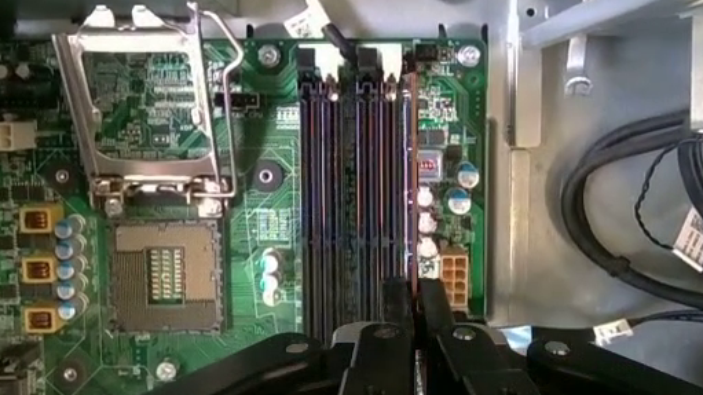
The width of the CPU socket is 4.1 cm.
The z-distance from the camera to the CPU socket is 20.0 cm.
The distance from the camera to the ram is 19.3 cm.
